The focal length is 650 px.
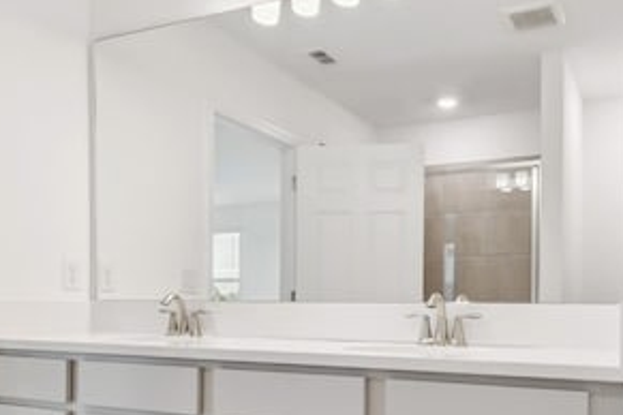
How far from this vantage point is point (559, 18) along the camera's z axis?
6.02ft

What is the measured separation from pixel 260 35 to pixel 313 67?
9.2 inches

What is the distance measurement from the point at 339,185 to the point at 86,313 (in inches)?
44.0

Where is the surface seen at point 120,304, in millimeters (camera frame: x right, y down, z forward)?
(-717, 379, 2496)

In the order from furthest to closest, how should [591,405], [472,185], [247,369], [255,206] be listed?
[255,206]
[472,185]
[247,369]
[591,405]

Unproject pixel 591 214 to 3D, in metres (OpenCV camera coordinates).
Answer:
(0.77, 0.02, 1.74)

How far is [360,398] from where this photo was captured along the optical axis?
4.59ft

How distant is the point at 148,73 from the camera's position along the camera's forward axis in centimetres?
255

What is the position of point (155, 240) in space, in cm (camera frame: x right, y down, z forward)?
(-58, 13, 248)

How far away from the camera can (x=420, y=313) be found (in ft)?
6.35

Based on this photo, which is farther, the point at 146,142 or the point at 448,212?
the point at 146,142

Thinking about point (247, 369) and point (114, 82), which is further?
point (114, 82)

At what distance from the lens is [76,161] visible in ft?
8.46

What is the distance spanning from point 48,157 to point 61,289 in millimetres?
482

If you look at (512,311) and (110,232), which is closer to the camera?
(512,311)

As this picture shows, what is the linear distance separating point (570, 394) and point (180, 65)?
1825 mm

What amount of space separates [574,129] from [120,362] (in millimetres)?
1396

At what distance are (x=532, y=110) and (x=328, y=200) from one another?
0.69 metres

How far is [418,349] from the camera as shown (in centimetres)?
173

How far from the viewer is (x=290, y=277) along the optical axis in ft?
7.19

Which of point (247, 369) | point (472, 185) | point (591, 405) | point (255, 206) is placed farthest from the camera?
point (255, 206)

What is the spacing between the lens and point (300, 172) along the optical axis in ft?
7.28

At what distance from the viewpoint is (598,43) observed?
1766mm
